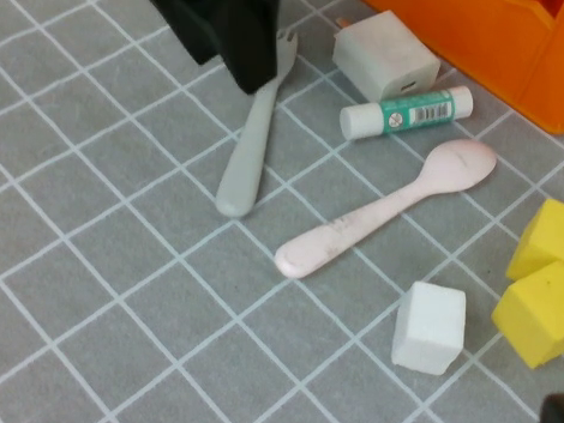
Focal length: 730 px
(1) Depth to point (123, 273), please. Measure in m. Use a full sentence.
Solution: Measured from the camera, point (123, 273) is 0.394 m away.
(2) Depth to point (559, 152), please. Measure in m. Use a full sentence.
Solution: Measured from the camera, point (559, 152) is 0.470 m away.
(3) Depth to point (461, 408), please. Measure in m. Use a full sentence.
Solution: Measured from the camera, point (461, 408) is 0.364 m away.
(4) Depth to point (329, 288), please. Measure in m. Use a full sentence.
Solution: Measured from the camera, point (329, 288) is 0.398 m away.
